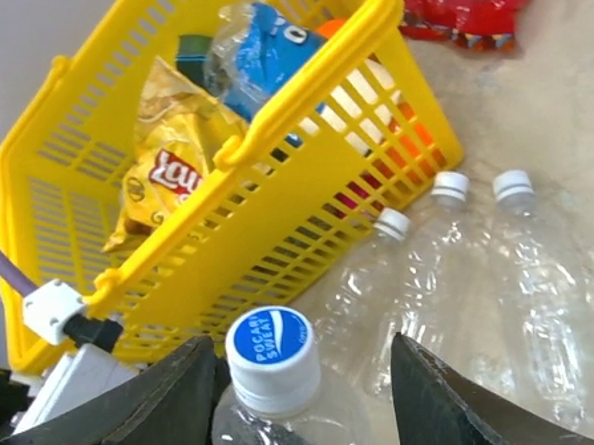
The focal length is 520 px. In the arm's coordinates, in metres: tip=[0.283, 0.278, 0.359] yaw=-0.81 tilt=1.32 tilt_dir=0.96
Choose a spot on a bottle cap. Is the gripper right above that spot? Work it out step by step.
Bottle cap: pixel (451, 183)
Going straight down, the gripper lands at: (567, 433)
Offset right in the image ≈ -0.049 m
Offset up in the image ≈ 0.214 m
Image right, in the arm's axes = (cos(yaw), sin(yaw)) = (cos(-0.81), sin(-0.81)) = (0.689, -0.724)
Image up, in the arm's axes = (-sin(yaw), cos(yaw)) = (0.724, 0.689)
Move = offset right * image right + offset up * image up = -0.049 * (0.689, -0.724) + 0.214 * (0.724, 0.689) = (0.121, 0.183) m
Target = tip + move = (0.283, 0.278) + (0.121, 0.183) = (0.404, 0.461) m
Distance to move = sqrt(0.121^2 + 0.183^2) = 0.219 m
Lined up (within 0.02 m)? 0.219 >= 0.02, so no
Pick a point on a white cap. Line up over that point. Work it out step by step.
White cap: pixel (271, 347)
Going straight down, the gripper lands at: (567, 433)
Offset right in the image ≈ -0.018 m
Offset up in the image ≈ 0.003 m
Image right, in the arm's axes = (cos(yaw), sin(yaw)) = (cos(-0.81), sin(-0.81)) = (0.689, -0.724)
Image up, in the arm's axes = (-sin(yaw), cos(yaw)) = (0.724, 0.689)
Move = offset right * image right + offset up * image up = -0.018 * (0.689, -0.724) + 0.003 * (0.724, 0.689) = (-0.010, 0.015) m
Target = tip + move = (0.283, 0.278) + (-0.010, 0.015) = (0.273, 0.293) m
Distance to move = sqrt((-0.010)^2 + 0.015^2) = 0.018 m
Lined up already (within 0.02 m)? 0.018 < 0.02, so yes
